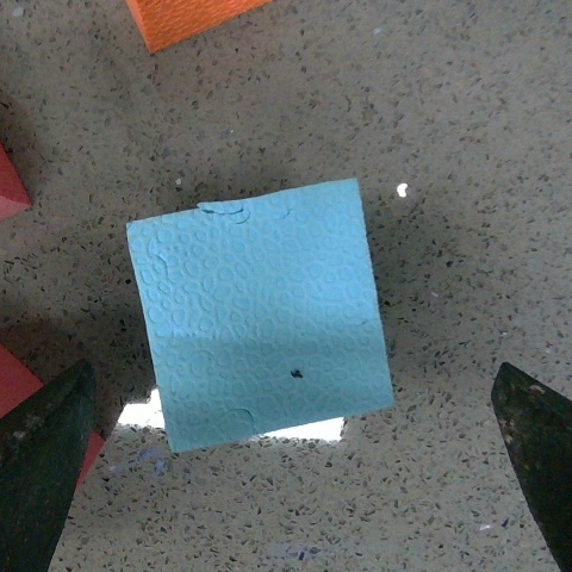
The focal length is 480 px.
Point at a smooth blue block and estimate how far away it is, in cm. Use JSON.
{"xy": [261, 310], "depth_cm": 11.6}
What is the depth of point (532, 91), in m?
0.187
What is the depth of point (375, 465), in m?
0.183
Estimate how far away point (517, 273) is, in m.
0.188
